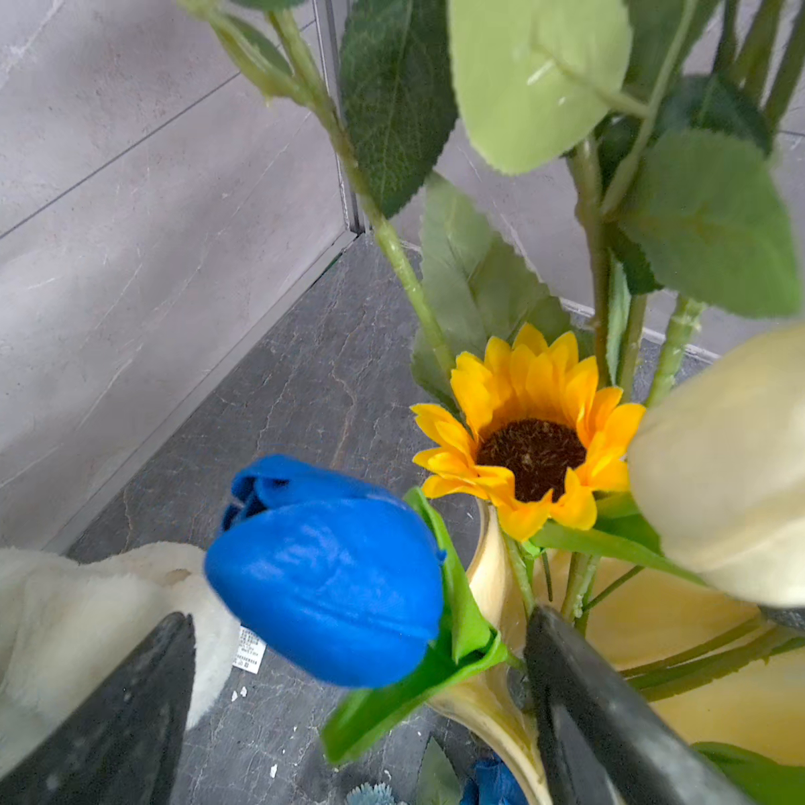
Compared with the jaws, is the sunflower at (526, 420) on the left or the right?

Right.

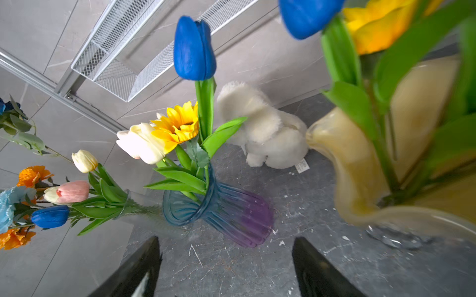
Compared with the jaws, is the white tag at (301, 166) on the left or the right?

Right.

